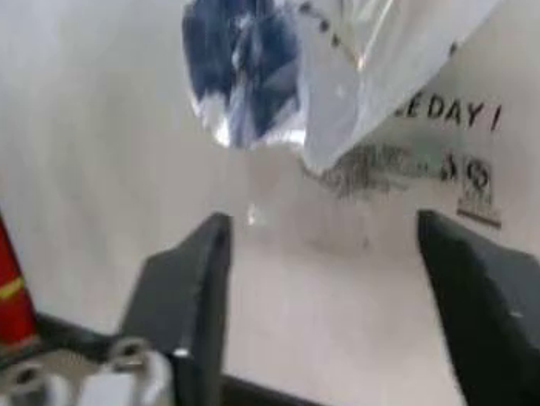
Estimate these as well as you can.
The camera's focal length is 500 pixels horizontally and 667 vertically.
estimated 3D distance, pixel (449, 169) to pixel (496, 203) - 4.2 cm
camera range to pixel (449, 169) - 42.2 cm
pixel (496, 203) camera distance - 40.8 cm
